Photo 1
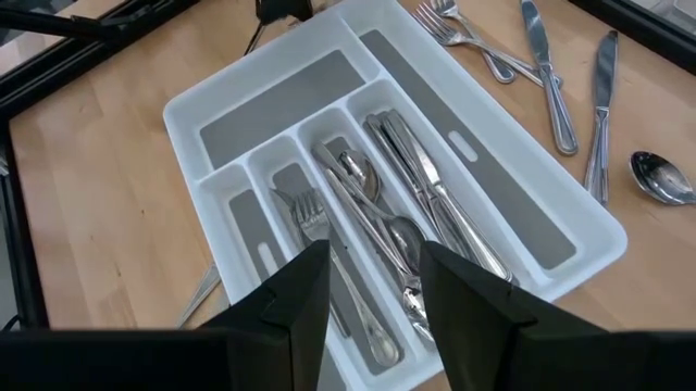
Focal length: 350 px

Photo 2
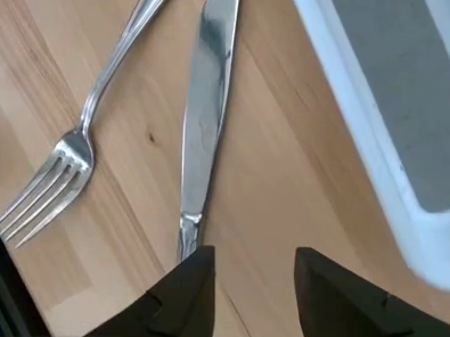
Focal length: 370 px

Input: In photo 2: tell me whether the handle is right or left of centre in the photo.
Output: left
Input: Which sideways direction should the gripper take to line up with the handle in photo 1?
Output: right
